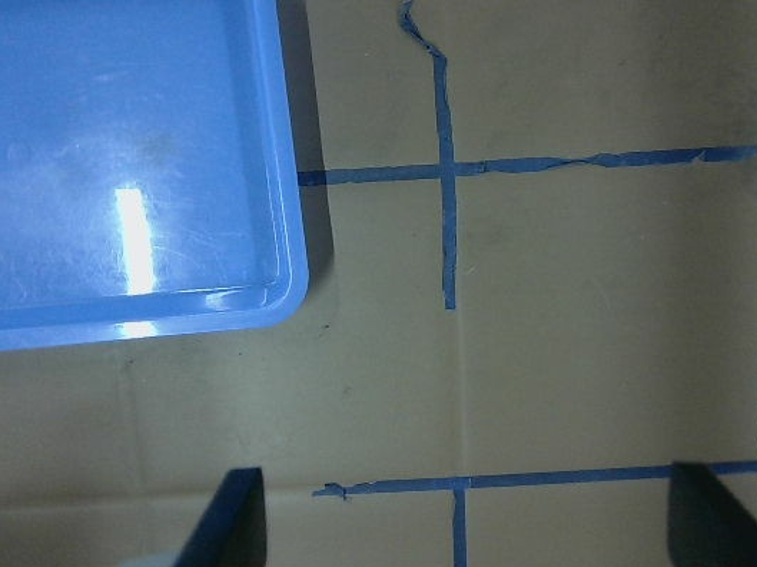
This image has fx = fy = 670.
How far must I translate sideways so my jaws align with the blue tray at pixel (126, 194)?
Left by 21.6 centimeters.
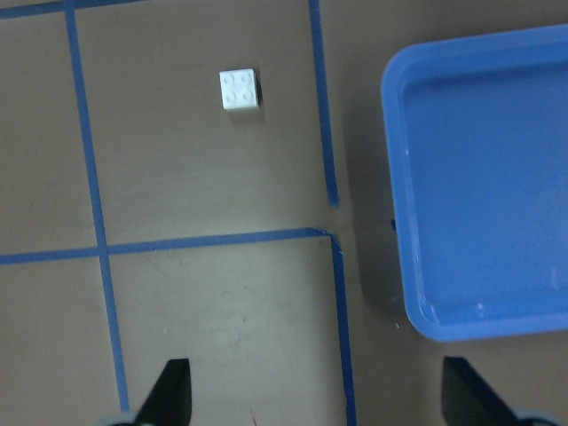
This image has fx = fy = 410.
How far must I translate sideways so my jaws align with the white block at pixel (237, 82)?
Left by 6.1 centimeters.
